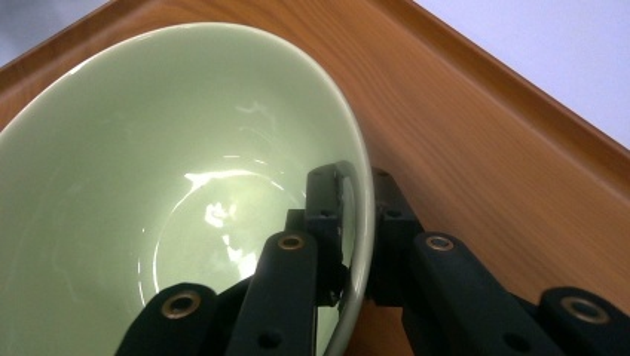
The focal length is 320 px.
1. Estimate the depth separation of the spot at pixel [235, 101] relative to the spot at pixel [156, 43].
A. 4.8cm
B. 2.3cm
B
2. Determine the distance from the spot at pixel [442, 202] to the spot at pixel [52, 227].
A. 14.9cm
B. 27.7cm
A
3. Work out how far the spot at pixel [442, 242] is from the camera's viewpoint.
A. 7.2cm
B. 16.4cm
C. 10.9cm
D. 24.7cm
A
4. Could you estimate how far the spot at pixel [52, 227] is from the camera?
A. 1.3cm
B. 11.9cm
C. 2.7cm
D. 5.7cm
B
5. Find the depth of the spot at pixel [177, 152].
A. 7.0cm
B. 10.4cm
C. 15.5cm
C
